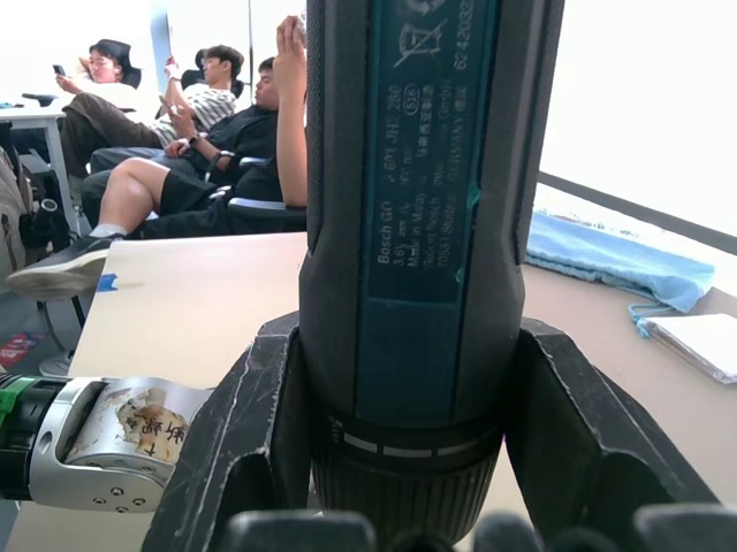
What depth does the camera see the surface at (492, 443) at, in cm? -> 7.9
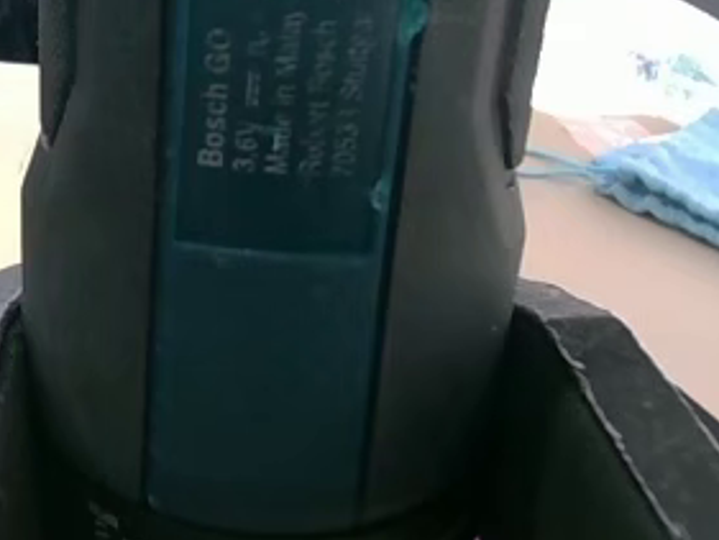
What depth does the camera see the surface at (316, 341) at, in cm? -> 6.7
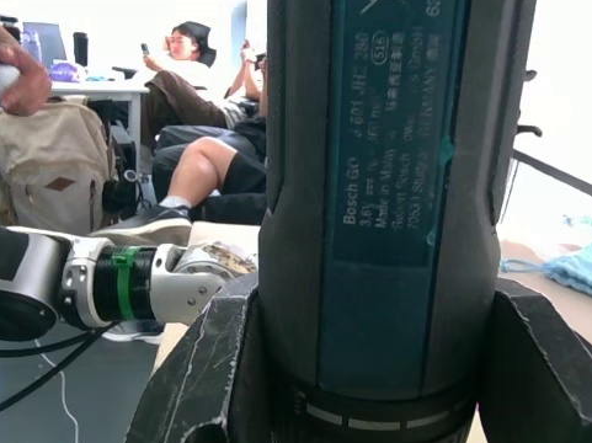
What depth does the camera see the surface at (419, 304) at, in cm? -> 6.5
